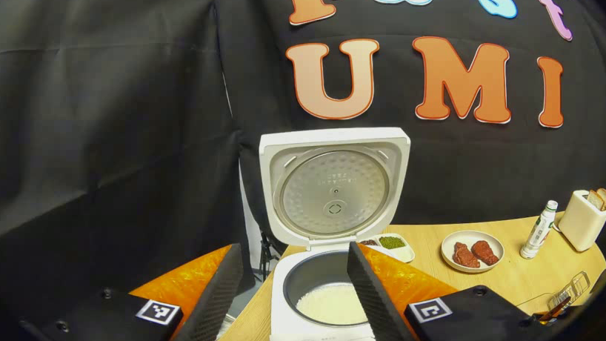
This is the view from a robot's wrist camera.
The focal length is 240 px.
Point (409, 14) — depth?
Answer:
54.4 cm
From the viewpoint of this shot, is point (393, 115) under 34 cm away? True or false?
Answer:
false
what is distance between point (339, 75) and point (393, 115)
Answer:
23.2 cm
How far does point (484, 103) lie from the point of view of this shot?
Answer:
54.8 cm
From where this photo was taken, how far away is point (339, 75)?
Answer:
72.4 cm
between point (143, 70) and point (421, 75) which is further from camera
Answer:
point (421, 75)
